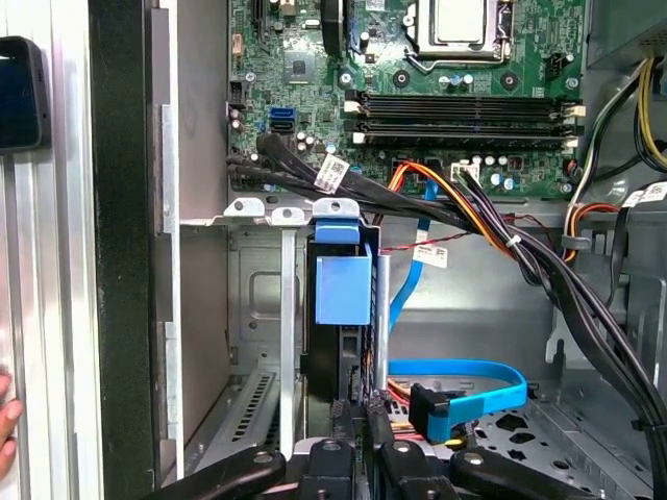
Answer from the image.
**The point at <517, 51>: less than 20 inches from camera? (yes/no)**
Yes.

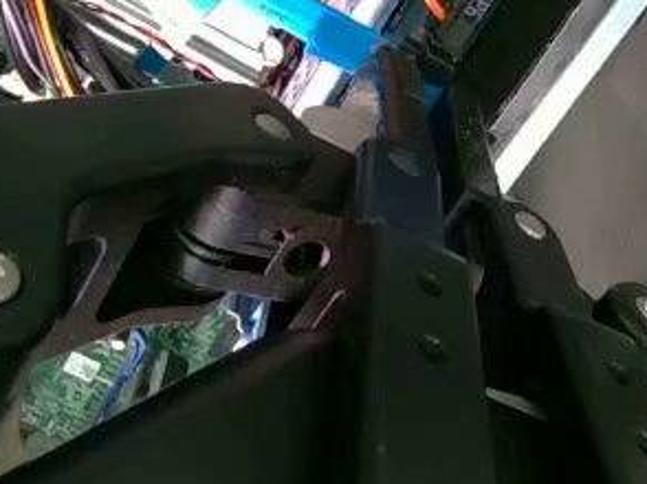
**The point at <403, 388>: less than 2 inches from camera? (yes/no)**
No.

